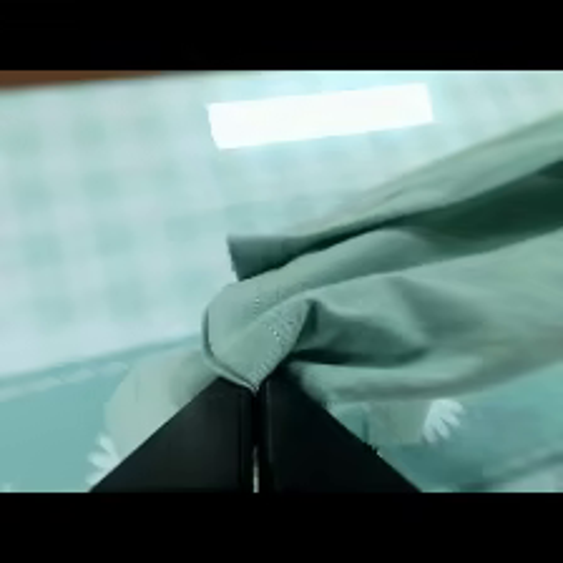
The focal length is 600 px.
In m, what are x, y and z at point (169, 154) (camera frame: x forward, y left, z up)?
(0.749, 0.115, 0.169)

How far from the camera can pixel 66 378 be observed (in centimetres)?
60.9

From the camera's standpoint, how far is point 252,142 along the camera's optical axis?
0.786 meters

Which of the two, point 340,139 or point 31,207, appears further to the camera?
point 340,139

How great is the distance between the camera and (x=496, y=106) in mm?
918

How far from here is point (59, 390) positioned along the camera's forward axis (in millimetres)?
602

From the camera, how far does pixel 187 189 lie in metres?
0.733

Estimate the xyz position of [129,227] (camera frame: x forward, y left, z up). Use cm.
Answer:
(69.5, 15.3, 7.3)

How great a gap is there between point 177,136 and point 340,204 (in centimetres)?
22.5

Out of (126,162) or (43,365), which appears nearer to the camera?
(43,365)

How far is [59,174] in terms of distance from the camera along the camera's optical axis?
703 mm

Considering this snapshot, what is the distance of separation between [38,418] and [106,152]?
1.074 feet

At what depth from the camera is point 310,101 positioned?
0.837 metres

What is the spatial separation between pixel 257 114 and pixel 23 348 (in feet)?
1.393

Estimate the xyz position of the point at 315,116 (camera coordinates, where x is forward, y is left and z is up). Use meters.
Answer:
(0.828, -0.073, 0.239)

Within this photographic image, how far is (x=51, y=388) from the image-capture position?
1.972 feet

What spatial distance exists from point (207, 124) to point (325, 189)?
175 millimetres

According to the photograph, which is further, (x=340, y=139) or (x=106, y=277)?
(x=340, y=139)

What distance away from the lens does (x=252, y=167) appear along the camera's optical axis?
769 millimetres

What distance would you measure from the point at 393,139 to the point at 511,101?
0.764ft
